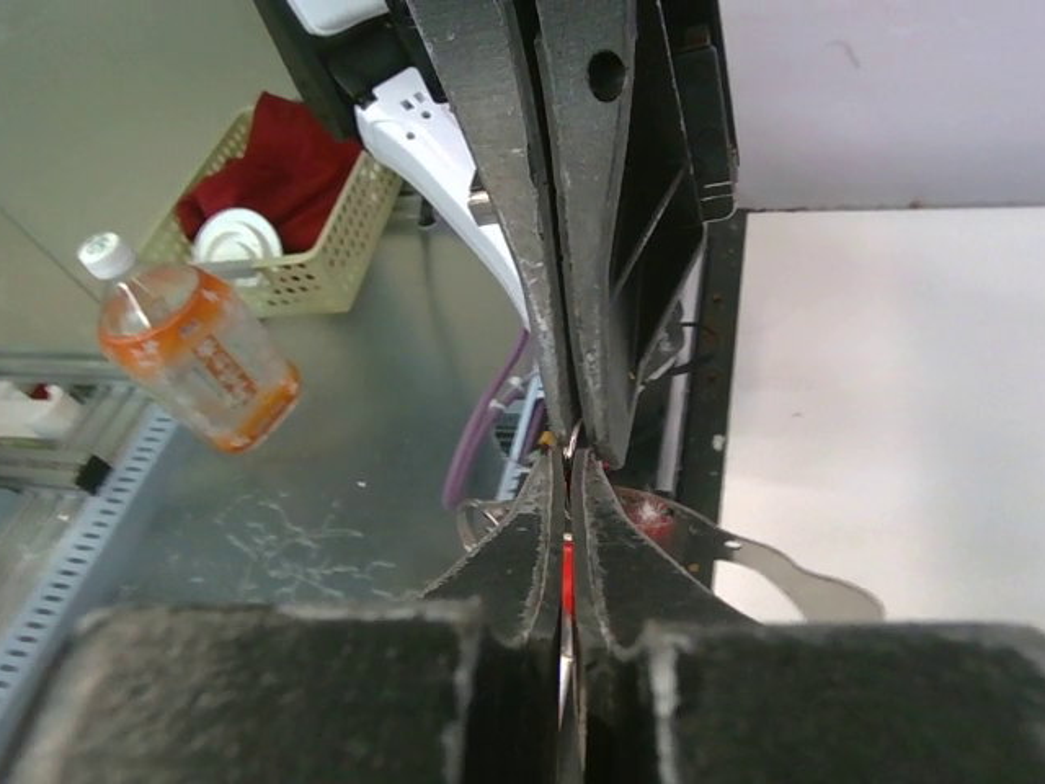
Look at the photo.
Question: Which side edge, right or left, would the orange bottle located at (182, 335) leave the frame through if it took the longest horizontal path out?
Answer: right

Question: To shove the basket located at (312, 285) toward the middle of the image, which side of it do you press on, left or right?
Answer: left

